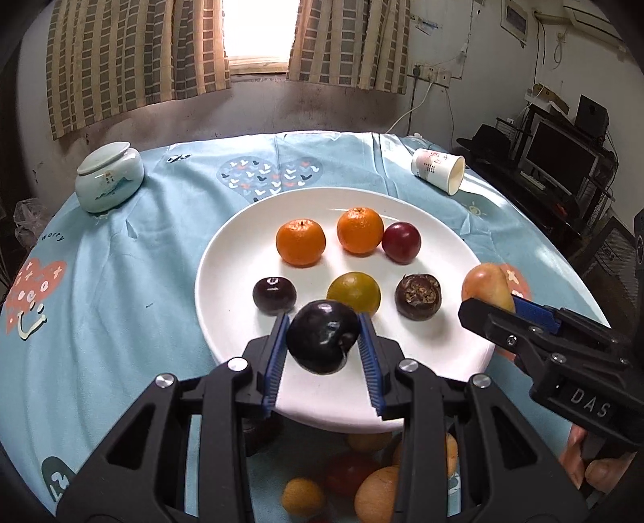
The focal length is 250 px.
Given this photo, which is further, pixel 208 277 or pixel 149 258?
pixel 149 258

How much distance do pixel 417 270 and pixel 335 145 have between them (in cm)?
33.2

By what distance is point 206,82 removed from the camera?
64.1 centimetres

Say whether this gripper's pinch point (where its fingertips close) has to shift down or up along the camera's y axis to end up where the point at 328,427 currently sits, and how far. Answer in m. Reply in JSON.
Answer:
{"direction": "down", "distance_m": 0.055}

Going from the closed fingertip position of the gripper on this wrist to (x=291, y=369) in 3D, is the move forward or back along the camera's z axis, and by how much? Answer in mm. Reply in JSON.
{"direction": "forward", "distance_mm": 22}

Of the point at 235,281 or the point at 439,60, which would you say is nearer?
the point at 235,281

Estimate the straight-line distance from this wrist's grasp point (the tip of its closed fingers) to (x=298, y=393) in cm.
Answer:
5.5

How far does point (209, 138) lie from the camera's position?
0.86 meters

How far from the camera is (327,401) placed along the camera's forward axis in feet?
0.45

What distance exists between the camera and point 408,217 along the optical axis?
27.5 cm

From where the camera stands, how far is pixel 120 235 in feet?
0.79

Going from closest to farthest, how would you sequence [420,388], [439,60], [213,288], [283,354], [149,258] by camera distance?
1. [420,388]
2. [283,354]
3. [213,288]
4. [149,258]
5. [439,60]

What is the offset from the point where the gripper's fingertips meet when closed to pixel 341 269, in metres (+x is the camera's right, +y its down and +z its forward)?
(0.018, -0.021, 0.100)

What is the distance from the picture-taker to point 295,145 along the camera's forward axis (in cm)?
43.8

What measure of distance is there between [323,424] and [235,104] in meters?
1.02

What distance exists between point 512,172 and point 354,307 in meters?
1.11

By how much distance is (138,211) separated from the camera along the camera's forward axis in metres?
0.28

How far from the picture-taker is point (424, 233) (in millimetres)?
262

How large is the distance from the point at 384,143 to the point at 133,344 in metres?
0.56

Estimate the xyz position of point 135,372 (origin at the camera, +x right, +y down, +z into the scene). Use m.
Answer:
(-0.145, 0.092, 0.136)

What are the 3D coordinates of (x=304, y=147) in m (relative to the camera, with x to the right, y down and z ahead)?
(-0.033, -0.201, 0.436)

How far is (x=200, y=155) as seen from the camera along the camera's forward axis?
39.3 cm

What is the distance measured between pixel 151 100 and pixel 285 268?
2.764 ft

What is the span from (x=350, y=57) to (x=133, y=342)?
91.8 centimetres

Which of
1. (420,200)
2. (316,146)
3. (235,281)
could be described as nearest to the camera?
(235,281)

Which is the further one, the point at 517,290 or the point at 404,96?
the point at 404,96

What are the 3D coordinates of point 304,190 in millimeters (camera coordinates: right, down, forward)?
(-20, -73, 278)
